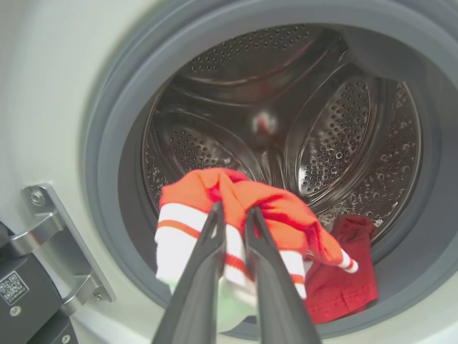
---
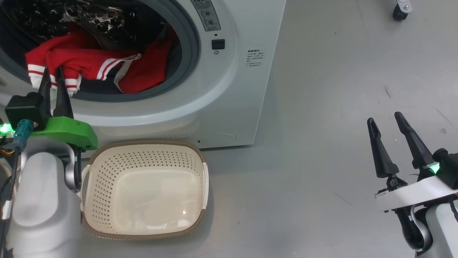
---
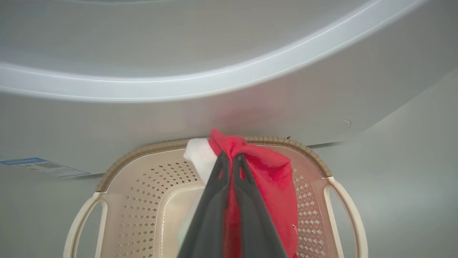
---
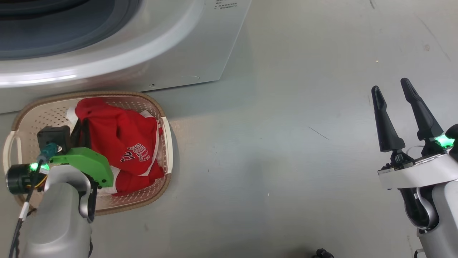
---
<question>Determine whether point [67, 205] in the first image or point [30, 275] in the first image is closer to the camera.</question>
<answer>Point [30, 275] in the first image is closer to the camera.</answer>
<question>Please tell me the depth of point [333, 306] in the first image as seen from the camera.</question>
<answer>I'd say 8.9 inches.</answer>
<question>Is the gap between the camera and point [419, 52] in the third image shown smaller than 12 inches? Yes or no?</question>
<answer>Yes.</answer>
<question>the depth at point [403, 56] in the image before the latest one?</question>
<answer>Estimated at 6.4 inches.</answer>
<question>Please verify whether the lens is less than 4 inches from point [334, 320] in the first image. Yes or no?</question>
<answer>No.</answer>
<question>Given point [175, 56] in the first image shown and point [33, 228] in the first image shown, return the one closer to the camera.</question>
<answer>The closer one is point [175, 56] in the first image shown.</answer>
